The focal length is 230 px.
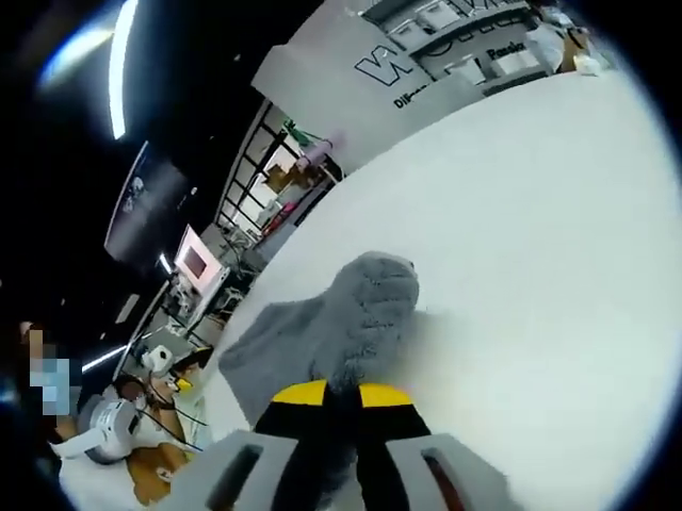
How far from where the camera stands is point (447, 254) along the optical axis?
0.21m

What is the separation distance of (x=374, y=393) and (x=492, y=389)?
0.08 meters

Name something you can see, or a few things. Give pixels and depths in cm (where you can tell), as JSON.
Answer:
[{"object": "towel", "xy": [336, 329]}, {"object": "screen", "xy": [197, 261], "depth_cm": 81.4}]

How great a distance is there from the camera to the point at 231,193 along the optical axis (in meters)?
4.99

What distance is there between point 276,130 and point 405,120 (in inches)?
94.69

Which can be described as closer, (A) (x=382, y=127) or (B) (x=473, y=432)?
(B) (x=473, y=432)

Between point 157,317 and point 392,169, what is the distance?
6.19 metres

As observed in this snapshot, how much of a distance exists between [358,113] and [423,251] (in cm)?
267.0

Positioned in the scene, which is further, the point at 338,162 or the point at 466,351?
the point at 338,162

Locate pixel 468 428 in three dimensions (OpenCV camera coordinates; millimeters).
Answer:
(73, 90, 92)

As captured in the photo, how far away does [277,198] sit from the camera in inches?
114.67

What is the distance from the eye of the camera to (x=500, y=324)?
0.405 ft

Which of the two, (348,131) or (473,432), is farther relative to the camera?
(348,131)

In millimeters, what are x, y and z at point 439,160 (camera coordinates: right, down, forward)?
(206, -241, 403)

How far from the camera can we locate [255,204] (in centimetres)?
503.4

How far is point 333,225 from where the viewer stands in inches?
24.38

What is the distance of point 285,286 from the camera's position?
1.784 feet

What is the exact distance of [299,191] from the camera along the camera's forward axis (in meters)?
2.83
